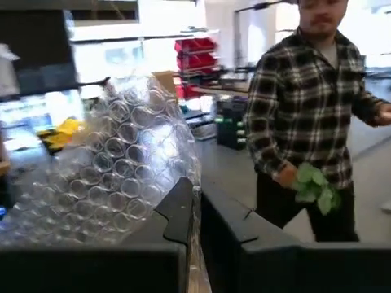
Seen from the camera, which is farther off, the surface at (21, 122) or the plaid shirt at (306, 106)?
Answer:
surface at (21, 122)
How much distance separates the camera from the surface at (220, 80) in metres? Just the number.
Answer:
3.78
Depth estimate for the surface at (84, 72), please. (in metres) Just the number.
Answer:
3.35
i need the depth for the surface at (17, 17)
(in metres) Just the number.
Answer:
2.80
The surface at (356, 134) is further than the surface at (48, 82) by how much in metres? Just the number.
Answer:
0.68
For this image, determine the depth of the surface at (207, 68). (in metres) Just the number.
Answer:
4.03
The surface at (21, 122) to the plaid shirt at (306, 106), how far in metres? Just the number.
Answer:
3.10
